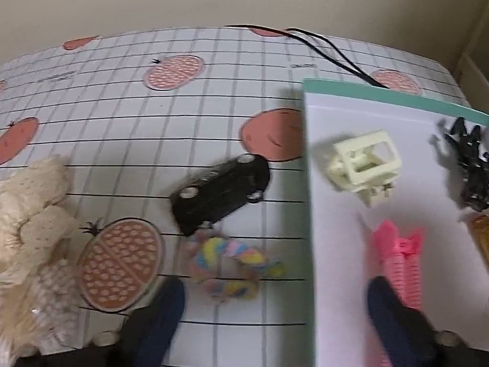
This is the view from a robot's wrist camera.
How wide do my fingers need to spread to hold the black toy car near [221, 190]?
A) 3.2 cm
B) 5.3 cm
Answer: A
